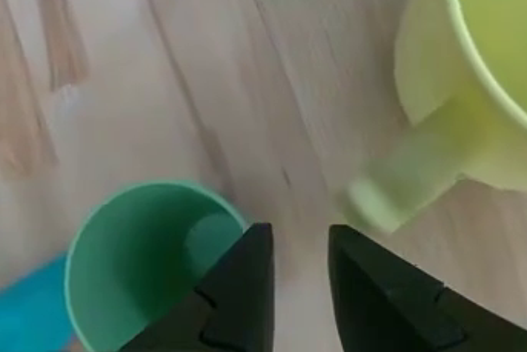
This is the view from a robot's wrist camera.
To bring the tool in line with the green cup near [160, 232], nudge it left.
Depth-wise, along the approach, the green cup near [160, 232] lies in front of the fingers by 16.8 cm.
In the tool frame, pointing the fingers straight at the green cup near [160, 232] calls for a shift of 7.3 cm to the left and 8.8 cm down.
